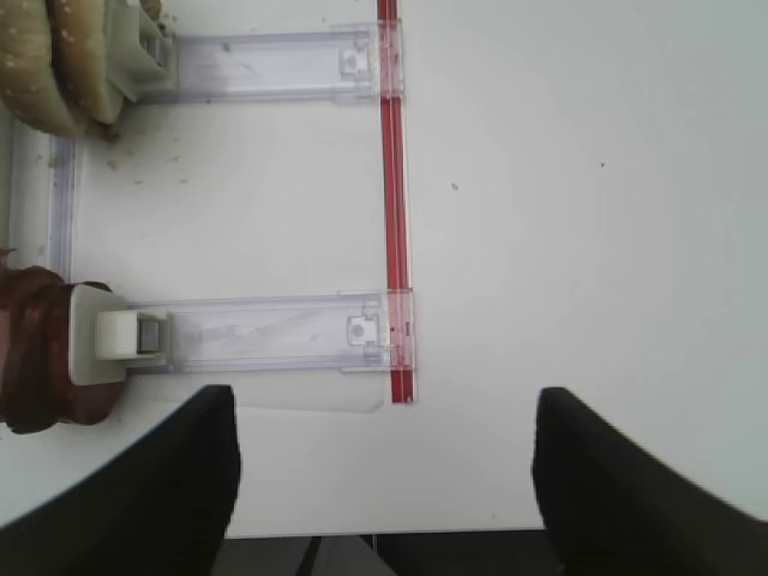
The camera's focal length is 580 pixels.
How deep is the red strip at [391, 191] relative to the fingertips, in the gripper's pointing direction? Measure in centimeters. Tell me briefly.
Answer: The red strip at [391, 191]: 18.8 cm.
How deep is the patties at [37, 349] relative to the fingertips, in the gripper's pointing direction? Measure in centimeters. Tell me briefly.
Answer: The patties at [37, 349]: 10.1 cm.
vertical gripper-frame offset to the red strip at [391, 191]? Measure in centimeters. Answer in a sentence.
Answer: Nudge it 0.3 cm up.
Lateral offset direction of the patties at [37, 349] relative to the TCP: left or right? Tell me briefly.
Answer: Left, judging by the image.
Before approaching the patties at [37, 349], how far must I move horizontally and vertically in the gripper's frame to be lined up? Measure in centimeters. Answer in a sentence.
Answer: You'd move 13.3 cm left and 3.7 cm down.
